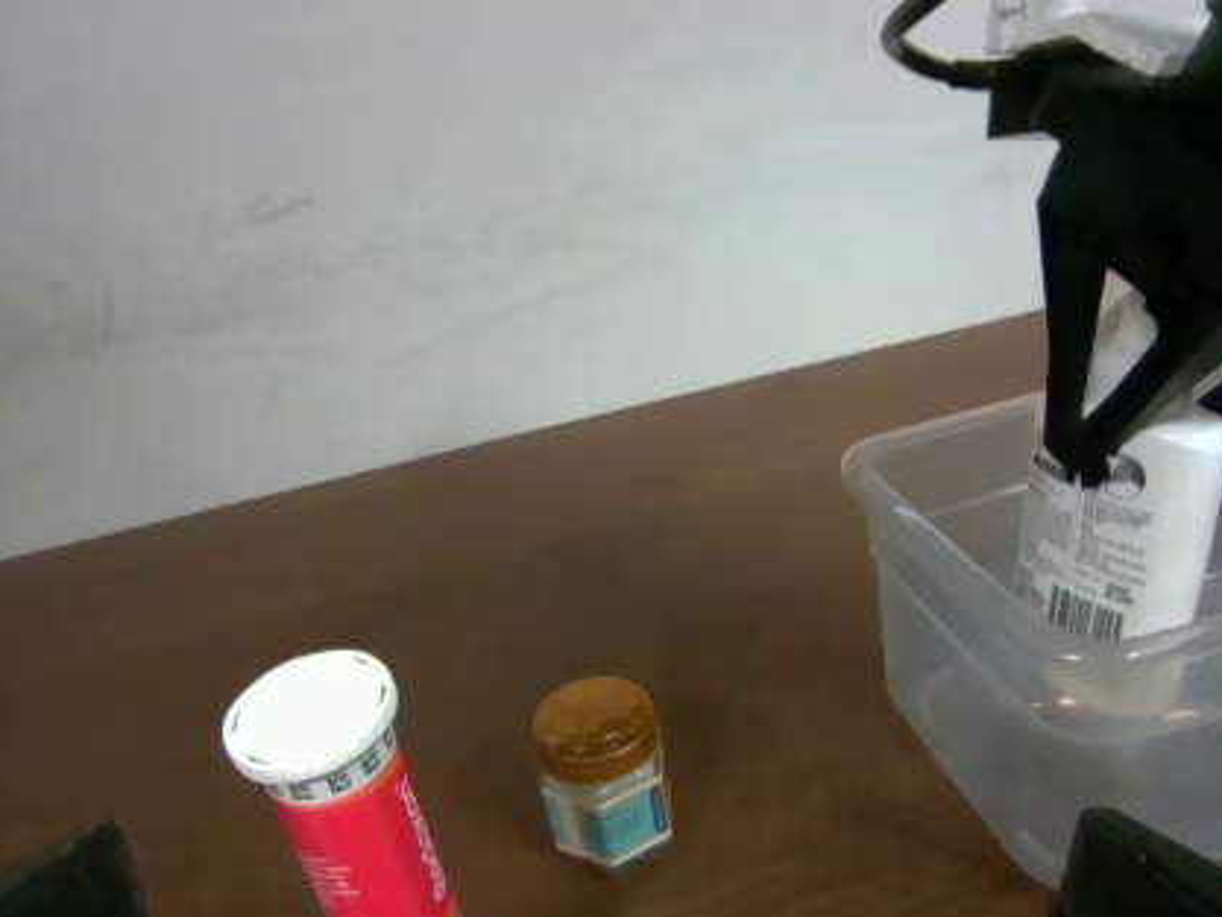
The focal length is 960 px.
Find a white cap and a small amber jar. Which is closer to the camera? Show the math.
White cap: at (317, 707), depth ~ 17.8 cm
Small amber jar: at (596, 716), depth ~ 29.4 cm
Comparison: 17.8 < 29.4
Answer: white cap
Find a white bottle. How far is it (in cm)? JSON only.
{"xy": [1117, 540], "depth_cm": 26.2}
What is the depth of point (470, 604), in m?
0.46
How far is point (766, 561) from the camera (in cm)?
45.1
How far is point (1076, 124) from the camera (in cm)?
23.3
